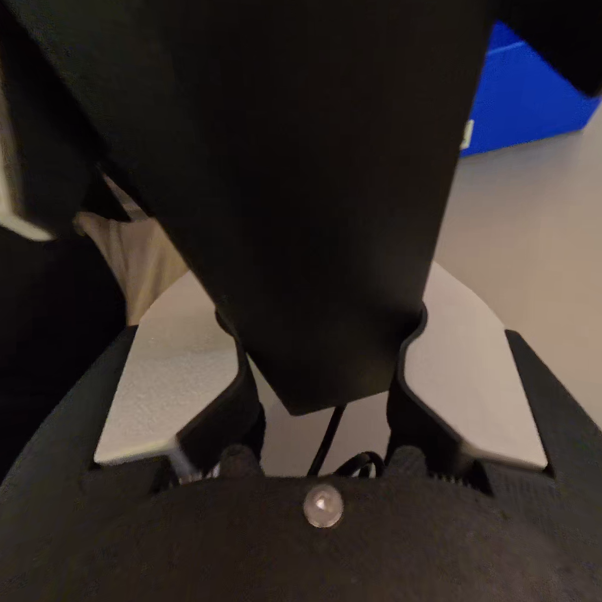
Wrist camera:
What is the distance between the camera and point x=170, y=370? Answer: Approx. 8 centimeters.
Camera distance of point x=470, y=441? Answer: Approx. 6 centimeters.
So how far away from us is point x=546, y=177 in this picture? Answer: Approx. 27 centimeters.
